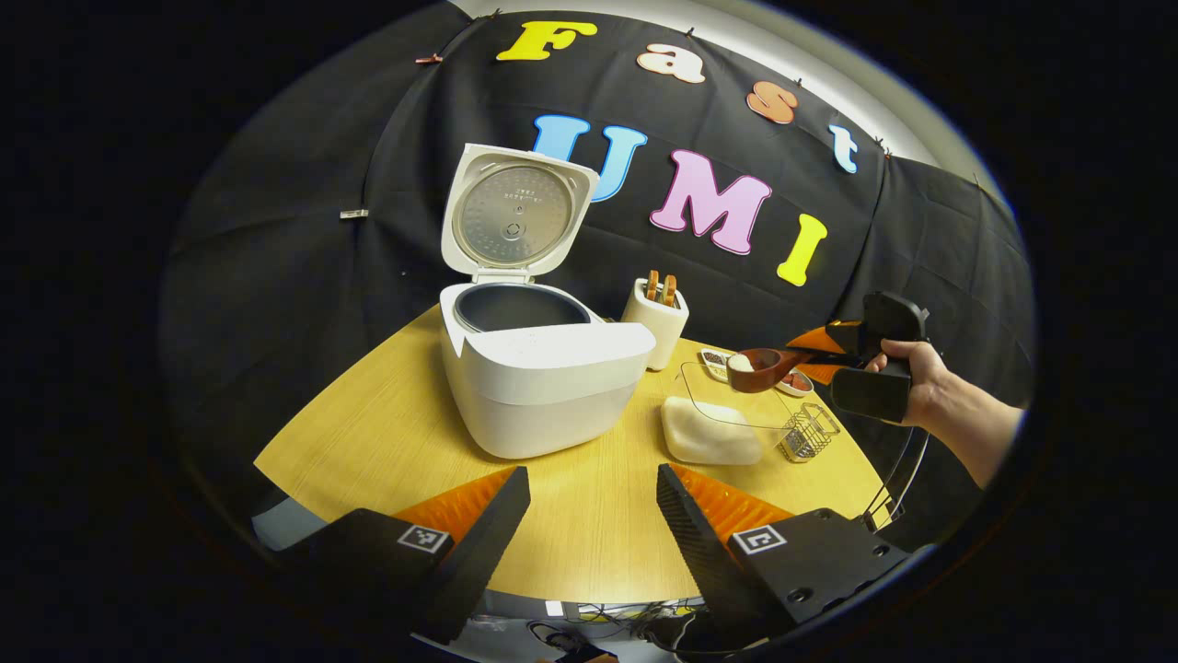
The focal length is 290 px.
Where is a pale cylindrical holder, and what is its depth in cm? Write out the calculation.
Location: (664, 319)
Edge pixels: (624, 312), (679, 335)
Span in pixels = √((679 − 624)² + (335 − 312)²) = 60 px
True span ≈ 13.1 cm
Distance from the camera = focal length × true span ÷ span in pixels = 290 × 13.1 ÷ 60 = 63.3 cm
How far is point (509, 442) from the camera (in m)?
0.305
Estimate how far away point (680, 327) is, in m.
0.609
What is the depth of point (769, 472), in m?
0.412
